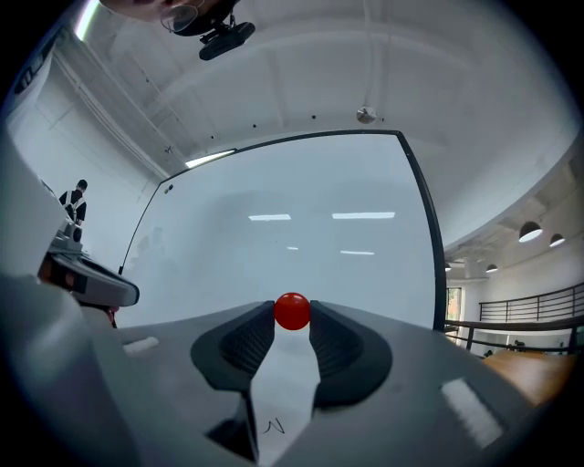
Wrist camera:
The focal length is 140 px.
In camera coordinates, the red magnet at (293,312) has a depth of ten centimetres.
From where the picture was taken, the surface at (342,160) is about twenty-six centimetres away.
Out of the surface at (166,204) and the surface at (365,121), closest to the camera is the surface at (166,204).
The surface at (203,304) appears at a camera distance of twenty-two centimetres.
